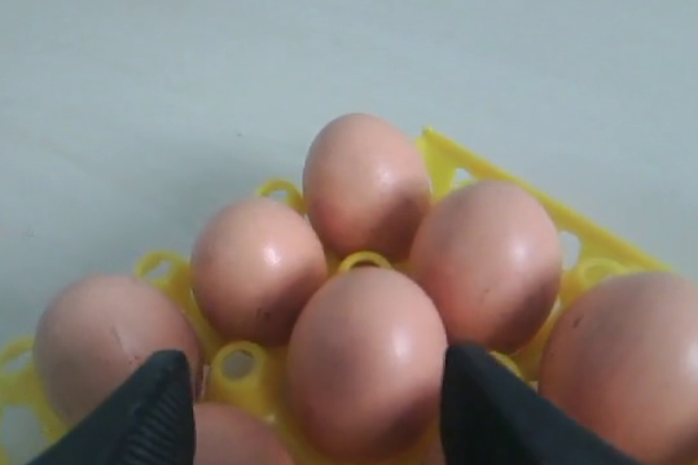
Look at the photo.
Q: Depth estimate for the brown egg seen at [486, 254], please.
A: approx. 16.8 cm
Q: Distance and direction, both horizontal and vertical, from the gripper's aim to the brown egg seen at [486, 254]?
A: right by 4.6 cm, up by 0.5 cm
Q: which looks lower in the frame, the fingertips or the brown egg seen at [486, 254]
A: the fingertips
